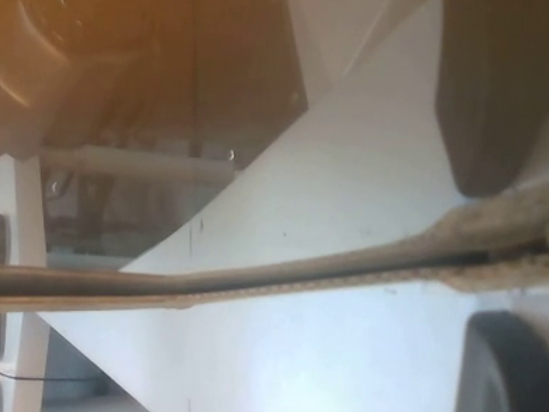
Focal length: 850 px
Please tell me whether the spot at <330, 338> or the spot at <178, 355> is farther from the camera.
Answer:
the spot at <178, 355>
